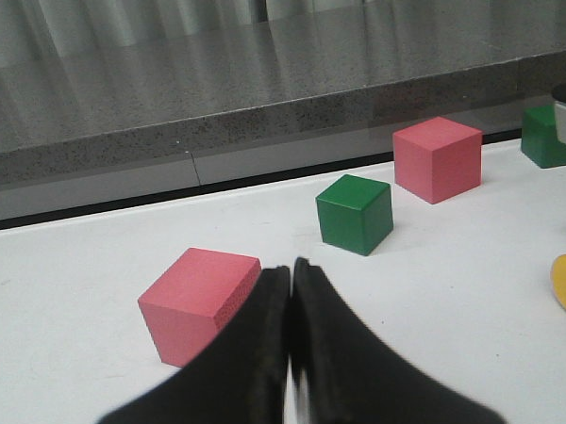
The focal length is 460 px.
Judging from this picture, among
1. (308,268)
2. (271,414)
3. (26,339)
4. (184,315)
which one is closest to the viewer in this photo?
(271,414)

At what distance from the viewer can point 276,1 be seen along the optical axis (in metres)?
1.047

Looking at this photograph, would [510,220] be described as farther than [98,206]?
No

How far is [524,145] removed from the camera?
50.2 cm

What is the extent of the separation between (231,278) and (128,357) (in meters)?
0.107

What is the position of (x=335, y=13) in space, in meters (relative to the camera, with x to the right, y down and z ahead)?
(0.113, -0.430, 0.986)

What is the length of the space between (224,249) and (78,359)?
0.153 metres

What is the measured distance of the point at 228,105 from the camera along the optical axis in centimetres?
52.4

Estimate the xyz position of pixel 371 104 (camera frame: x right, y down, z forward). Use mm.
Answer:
(98, -120, 507)

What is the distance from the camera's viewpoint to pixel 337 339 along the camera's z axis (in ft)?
0.270

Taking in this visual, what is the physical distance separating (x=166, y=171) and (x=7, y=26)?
0.817 meters

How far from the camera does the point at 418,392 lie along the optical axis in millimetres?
65

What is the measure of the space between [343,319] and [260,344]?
18 millimetres

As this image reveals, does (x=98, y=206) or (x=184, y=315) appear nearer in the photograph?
(x=184, y=315)

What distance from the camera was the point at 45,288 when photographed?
0.447 metres

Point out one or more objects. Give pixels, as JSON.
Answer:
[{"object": "grey speckled ledge", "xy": [224, 89]}]

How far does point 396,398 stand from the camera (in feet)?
0.209

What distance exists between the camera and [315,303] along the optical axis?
0.099 m
